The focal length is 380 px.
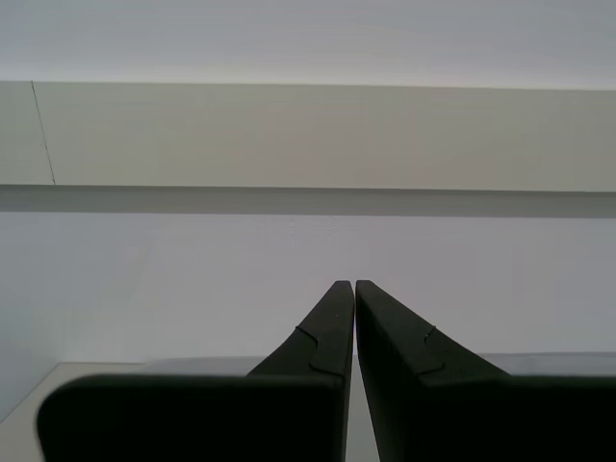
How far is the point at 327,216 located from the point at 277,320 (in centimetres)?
19.7

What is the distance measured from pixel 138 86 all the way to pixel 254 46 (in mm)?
151

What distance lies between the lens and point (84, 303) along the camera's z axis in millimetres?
604

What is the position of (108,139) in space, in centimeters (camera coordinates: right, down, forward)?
(-26.5, -12.2, 48.1)

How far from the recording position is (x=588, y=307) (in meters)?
0.626

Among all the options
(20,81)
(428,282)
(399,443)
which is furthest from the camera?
(428,282)

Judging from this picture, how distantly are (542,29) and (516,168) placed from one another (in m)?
0.174

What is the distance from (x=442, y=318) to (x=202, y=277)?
396 mm

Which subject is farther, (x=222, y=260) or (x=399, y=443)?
(x=222, y=260)

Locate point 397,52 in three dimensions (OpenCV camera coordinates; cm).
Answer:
(10.4, -23.1, 47.6)

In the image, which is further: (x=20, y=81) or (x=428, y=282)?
(x=428, y=282)

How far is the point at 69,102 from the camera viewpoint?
18.28 inches

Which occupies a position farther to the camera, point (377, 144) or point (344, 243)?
point (344, 243)

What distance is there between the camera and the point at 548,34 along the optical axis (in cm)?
47.1

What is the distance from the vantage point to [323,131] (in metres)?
0.482

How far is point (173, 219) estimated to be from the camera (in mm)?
561

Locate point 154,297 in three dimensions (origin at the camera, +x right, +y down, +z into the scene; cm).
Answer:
(-25.7, 10.1, 60.3)

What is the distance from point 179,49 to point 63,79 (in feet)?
0.507

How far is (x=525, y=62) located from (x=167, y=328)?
25.70 inches

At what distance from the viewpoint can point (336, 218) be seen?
565mm

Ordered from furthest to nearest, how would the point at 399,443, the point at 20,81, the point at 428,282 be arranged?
the point at 428,282
the point at 20,81
the point at 399,443

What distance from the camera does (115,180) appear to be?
501 millimetres

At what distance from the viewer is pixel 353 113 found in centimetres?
47.4
